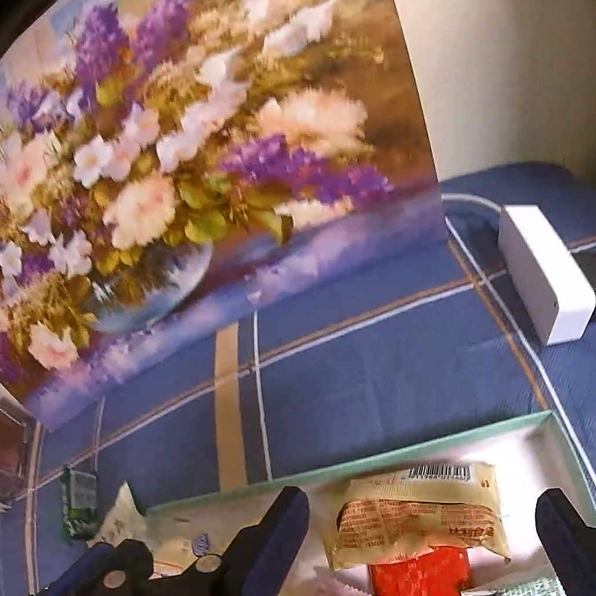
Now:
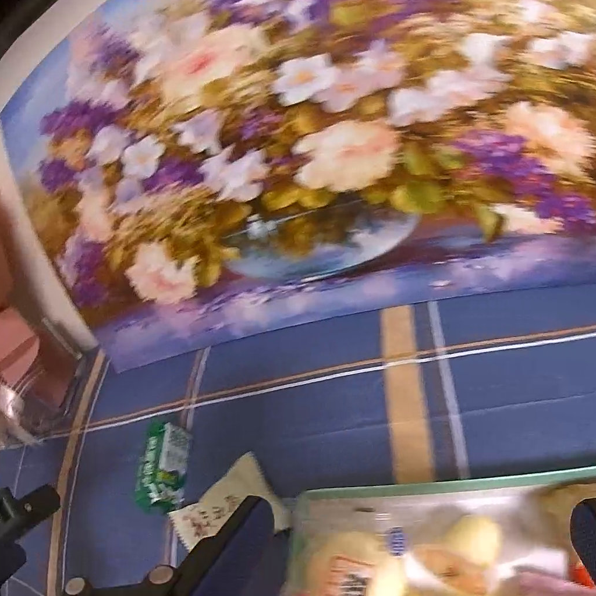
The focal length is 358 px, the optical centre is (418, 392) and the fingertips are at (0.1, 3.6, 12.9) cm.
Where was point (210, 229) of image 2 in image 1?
[70, 303]
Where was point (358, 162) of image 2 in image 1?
[149, 215]
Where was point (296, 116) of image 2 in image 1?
[96, 194]
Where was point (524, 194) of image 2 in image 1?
[301, 187]
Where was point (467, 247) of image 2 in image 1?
[265, 256]
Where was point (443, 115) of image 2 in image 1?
[201, 146]
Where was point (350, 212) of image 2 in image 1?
[159, 258]
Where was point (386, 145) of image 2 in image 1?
[165, 192]
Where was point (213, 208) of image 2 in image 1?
[66, 286]
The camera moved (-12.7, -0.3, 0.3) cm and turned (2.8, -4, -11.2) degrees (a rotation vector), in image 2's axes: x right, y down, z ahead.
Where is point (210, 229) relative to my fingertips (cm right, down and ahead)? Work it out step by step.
Same point in image 1: (70, 303)
Lens distortion: too large to triangulate
Depth by eye ≈ 23.8 cm
Right of the camera ≈ -17.3 cm
Down from the camera ≈ -13.6 cm
From the fingertips = (right, down, depth) - fingertips = (-17.3, -13.6, 23.8) - (0.1, 3.6, 12.9) = (-17.4, -17.2, 10.9) cm
Between the fingers? no
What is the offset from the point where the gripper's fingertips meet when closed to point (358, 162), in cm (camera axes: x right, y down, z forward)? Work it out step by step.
Same point in image 1: (149, 215)
Lens distortion: too large to triangulate
Depth by eye ≈ 22.0 cm
Right of the camera ≈ -4.4 cm
Down from the camera ≈ -16.8 cm
From the fingertips = (right, down, depth) - fingertips = (-4.4, -16.8, 22.0) - (0.1, 3.6, 12.9) = (-4.5, -20.4, 9.1) cm
Between the fingers? no
